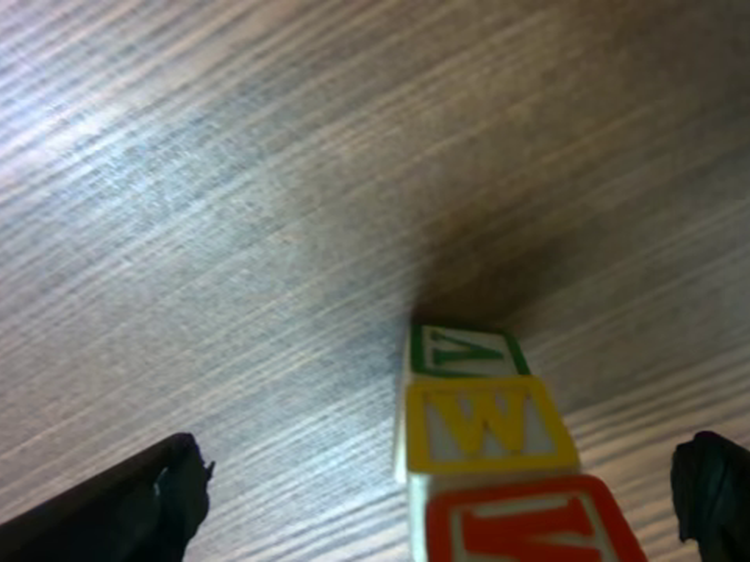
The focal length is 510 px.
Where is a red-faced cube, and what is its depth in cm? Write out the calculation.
Pixel: (547, 520)
Endpoints: (427, 519), (624, 519)
Apparent size = 624 − 427 = 197 px
True size ≈ 3.1 cm
Distance = focal length × true size / apparent size = 510 × 3.1 / 197 = 8.0 cm
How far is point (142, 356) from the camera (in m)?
0.14
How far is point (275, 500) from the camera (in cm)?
15.9
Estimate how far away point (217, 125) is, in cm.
12.0
